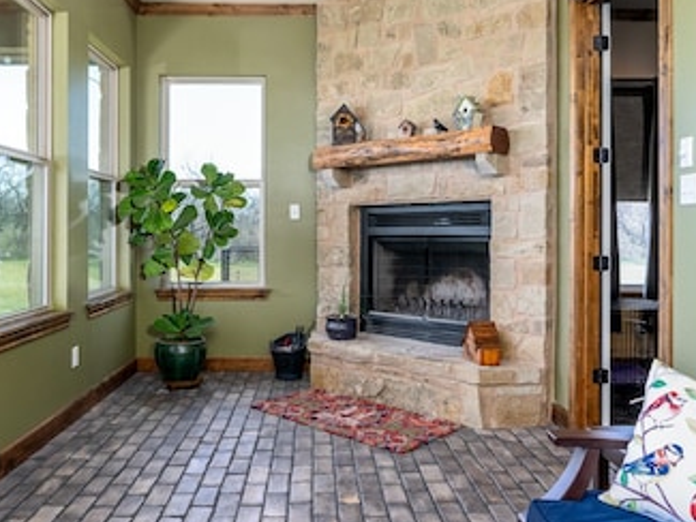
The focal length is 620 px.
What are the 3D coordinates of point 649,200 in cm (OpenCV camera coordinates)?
(238, -50, 494)

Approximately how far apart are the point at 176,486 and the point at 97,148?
8.61 ft

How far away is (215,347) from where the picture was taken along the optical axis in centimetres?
501

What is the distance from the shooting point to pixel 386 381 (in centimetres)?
409

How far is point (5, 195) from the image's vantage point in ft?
9.93

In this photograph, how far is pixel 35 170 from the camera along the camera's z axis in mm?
3379

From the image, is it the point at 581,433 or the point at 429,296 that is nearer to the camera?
the point at 581,433

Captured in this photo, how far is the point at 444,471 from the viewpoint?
119 inches

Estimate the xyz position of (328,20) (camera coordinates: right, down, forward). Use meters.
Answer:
(-0.15, -1.88, 4.63)

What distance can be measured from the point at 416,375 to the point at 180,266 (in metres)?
2.07

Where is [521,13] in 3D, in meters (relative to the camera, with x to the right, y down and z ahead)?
(1.04, -1.49, 3.62)

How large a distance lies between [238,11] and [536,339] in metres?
3.34

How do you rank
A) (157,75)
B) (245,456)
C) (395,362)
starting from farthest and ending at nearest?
(157,75)
(395,362)
(245,456)

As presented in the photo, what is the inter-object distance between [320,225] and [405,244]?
72 centimetres

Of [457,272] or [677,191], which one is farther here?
[457,272]

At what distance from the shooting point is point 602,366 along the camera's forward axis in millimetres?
3474

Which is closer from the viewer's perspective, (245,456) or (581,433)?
(581,433)

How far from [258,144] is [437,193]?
5.47ft

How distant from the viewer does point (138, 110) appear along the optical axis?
189 inches

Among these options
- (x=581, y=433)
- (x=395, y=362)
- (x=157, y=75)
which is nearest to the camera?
(x=581, y=433)

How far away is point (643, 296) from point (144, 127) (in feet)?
13.7

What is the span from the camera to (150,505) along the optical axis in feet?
8.63

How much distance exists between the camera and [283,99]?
4.86 metres
